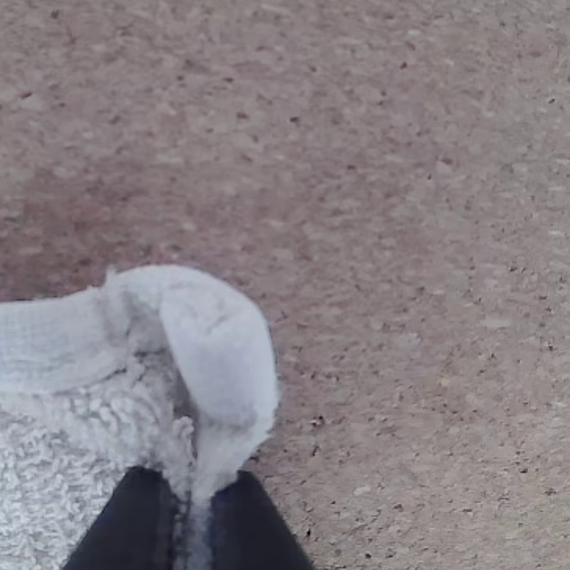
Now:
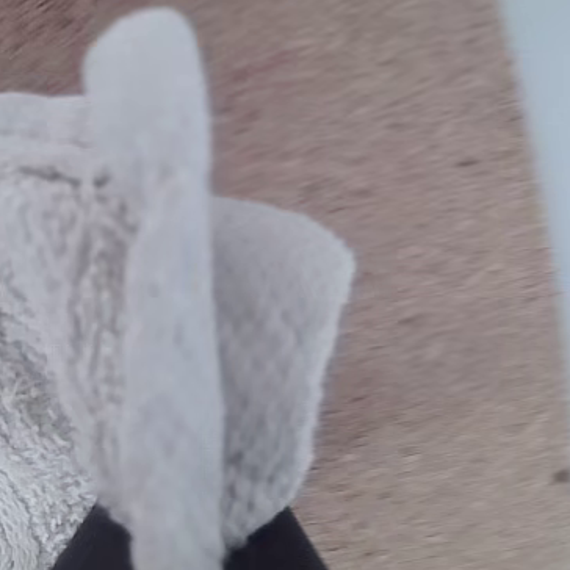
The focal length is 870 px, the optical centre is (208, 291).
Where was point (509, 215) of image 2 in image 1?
out of view
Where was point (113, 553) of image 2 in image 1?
on the gripper
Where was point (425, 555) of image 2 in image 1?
out of view
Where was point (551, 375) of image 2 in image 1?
out of view
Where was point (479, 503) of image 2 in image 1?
out of view
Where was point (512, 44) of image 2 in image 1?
out of view
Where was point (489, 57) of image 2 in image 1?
out of view
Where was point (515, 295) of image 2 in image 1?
out of view
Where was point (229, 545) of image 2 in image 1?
on the gripper
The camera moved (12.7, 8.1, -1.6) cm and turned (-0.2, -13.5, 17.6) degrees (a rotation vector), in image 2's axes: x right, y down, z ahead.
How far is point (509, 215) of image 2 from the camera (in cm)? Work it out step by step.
In image 1: out of view, so can't triangulate
Depth by eye: about 11.6 cm
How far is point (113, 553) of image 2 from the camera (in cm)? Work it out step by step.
In image 1: it moves with the camera, so can't triangulate
Depth by eye: about 6.8 cm
